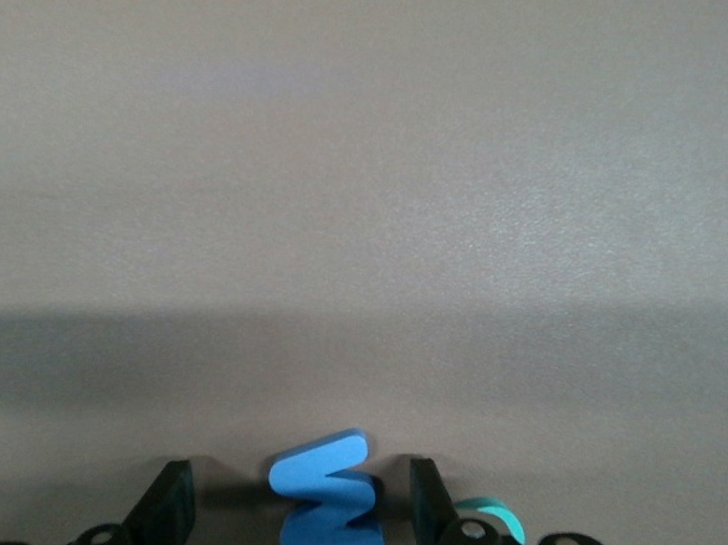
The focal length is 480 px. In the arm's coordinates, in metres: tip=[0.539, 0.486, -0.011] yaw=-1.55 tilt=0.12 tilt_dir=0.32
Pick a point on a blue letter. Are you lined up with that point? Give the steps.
Blue letter: pixel (328, 509)
Going straight down, the gripper lands at: (301, 474)
Gap right in the picture ~ 0.010 m
Gap up in the picture ~ -0.005 m
Picture right, in the arm's axes = (cos(yaw), sin(yaw)) = (cos(-1.55), sin(-1.55)) = (0.021, -1.000)
Picture up, in the arm's axes = (-sin(yaw), cos(yaw)) = (1.000, 0.021)
Move = gap right * picture right + gap up * picture up = 0.010 * (0.021, -1.000) + (-0.005) * (1.000, 0.021) = (-0.005, -0.010) m
Target = tip + move = (0.539, 0.486) + (-0.005, -0.010) = (0.534, 0.476) m
Length of the move = sqrt((-0.005)**2 + (-0.010)**2) = 0.011 m
Lined up (within 0.02 m)? 0.011 < 0.02, so yes
